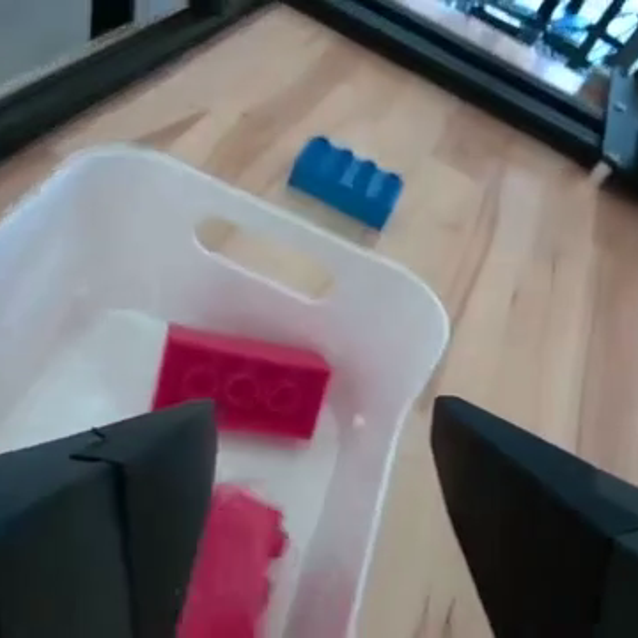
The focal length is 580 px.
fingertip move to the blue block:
right by 3.3 cm, up by 1.8 cm, forward by 25.5 cm
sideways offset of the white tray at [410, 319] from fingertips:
right by 3.8 cm
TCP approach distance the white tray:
9.8 cm
